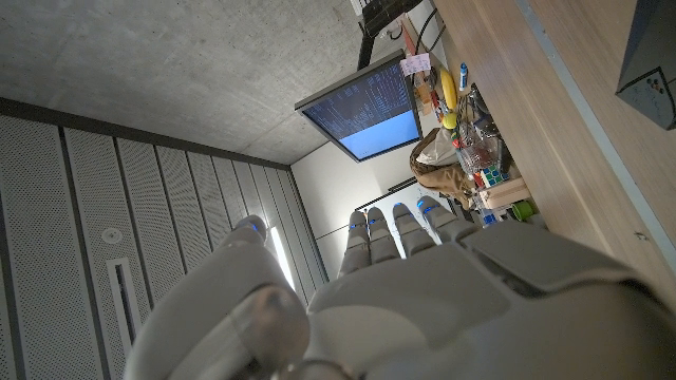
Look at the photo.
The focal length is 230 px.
(1) between the point at (77,170) and the point at (139,196) which is further from camera
Use a full sentence.
Solution: Of the point at (77,170) and the point at (139,196), the more distant from the viewpoint is the point at (139,196).
(2) Which sits further from the lens, the point at (444,70) or the point at (124,223)? Use a full sentence.
Solution: Between the point at (124,223) and the point at (444,70), the greater distance from the camera belongs to the point at (124,223).
(3) I'm trying to tell which is farther from the camera, the point at (99,83) or the point at (100,119). Use a full sentence.
Solution: Out of the point at (99,83) and the point at (100,119), the one further from the camera is the point at (100,119).
(4) depth of the point at (301,152)
Use a full sentence.
Solution: The distance from the camera to the point at (301,152) comes out to 262.9 centimetres.
(5) Between the point at (124,223) and the point at (139,196), what's the distance? Use a full sentence.
Solution: The distance from the point at (124,223) to the point at (139,196) is 17.4 centimetres.
